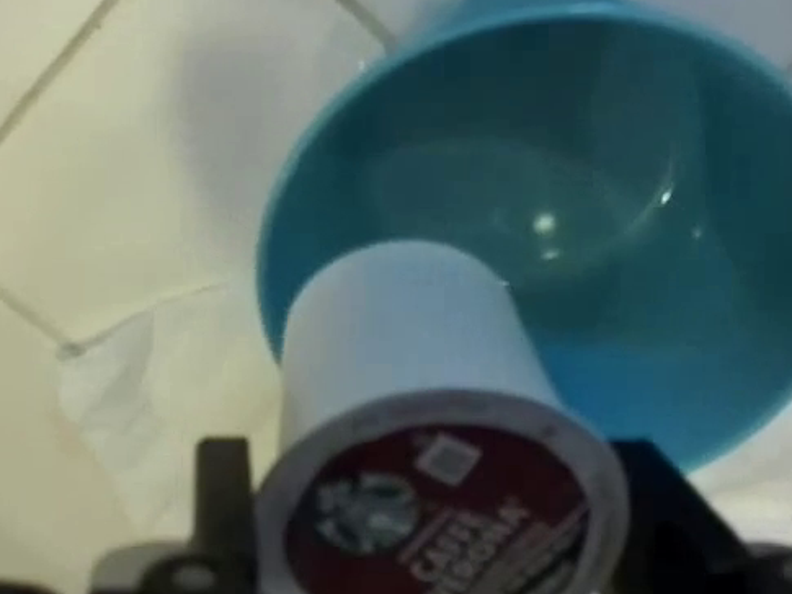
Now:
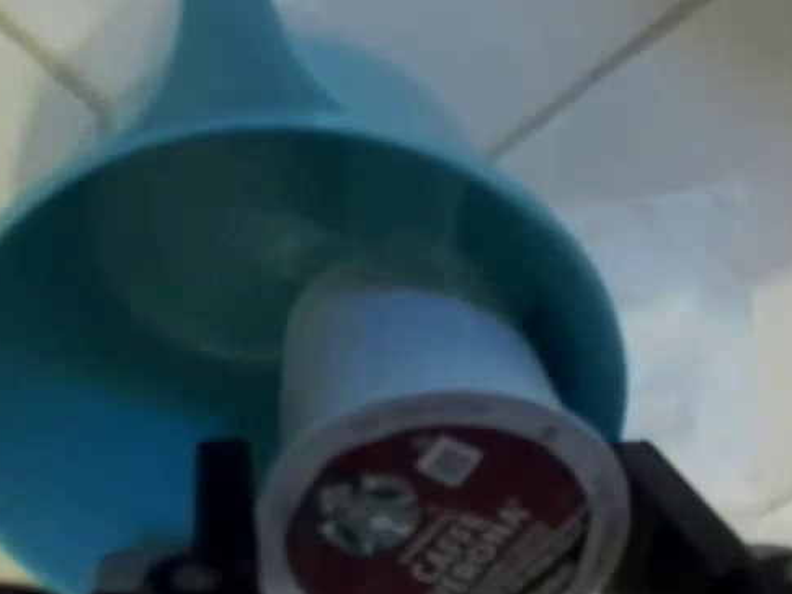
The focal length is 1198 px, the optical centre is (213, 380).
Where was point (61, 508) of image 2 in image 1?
hidden
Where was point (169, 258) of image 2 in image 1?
[465, 192]
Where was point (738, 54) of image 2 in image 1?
out of view
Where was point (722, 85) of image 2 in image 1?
out of view
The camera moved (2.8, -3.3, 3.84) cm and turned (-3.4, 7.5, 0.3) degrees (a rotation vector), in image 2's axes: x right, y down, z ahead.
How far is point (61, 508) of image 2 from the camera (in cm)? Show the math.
In image 1: hidden, so can't triangulate
Estimated depth ≈ 20.7 cm
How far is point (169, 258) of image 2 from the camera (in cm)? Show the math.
In image 1: (465, 192)
Lens distortion: small
With the camera's turn undone = (465, 192) rotated by (3.4, -7.5, -0.3) degrees = (305, 122)
Shift in x = 305 − 169 = 136 px
Pixels from centre = 305 − 213 = 92 px
Depth = (focal length × move right − pixels from centre × move ahead) ÷ shift = (1198 × 2.8 − 92 × 3.84) ÷ 136 = (3354.4 − 353.28) ÷ 136 = 3001.12 ÷ 136 = 22.1 cm
